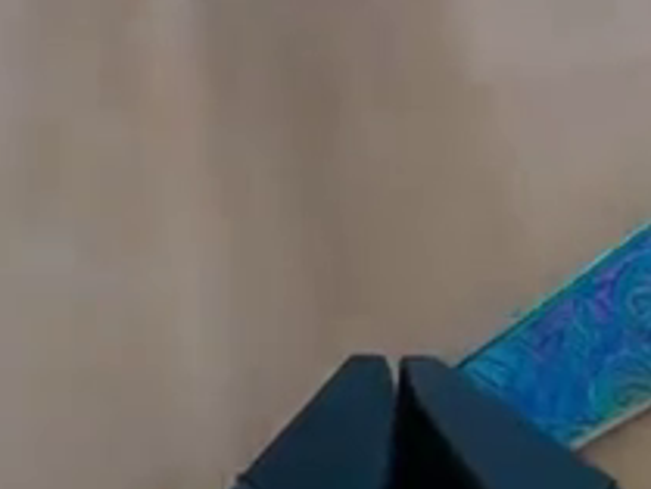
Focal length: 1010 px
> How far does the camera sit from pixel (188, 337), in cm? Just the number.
12.4
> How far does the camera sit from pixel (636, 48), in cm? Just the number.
15.0
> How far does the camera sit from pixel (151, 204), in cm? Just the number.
13.3
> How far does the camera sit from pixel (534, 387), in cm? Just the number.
12.1
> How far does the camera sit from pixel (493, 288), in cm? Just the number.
13.1
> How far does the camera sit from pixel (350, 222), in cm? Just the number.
13.4
